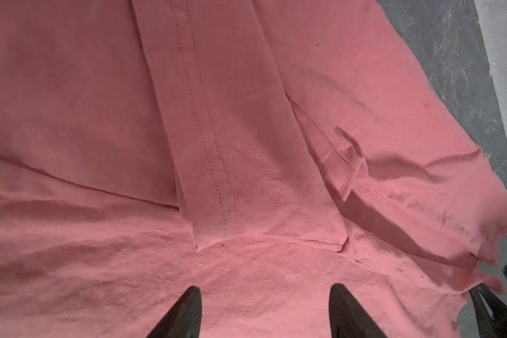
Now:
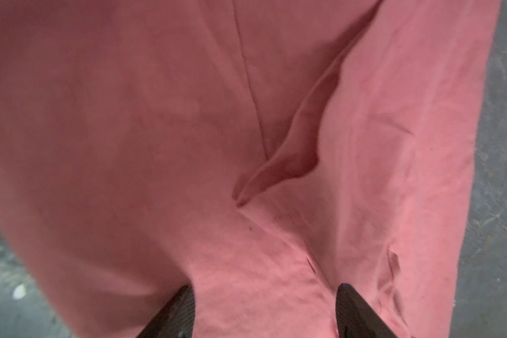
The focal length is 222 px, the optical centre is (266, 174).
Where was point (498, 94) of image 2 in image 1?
[464, 98]
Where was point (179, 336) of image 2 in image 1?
on the gripper
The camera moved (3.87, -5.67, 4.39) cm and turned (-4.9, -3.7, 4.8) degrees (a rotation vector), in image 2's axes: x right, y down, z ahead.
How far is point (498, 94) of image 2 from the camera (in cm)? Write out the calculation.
In image 1: (464, 98)
Lens distortion: small, but non-square pixels can throw off triangulation
Estimated depth ≈ 17.2 cm
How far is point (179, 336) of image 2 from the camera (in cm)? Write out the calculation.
In image 1: it moves with the camera, so can't triangulate
Estimated depth ≈ 8.1 cm
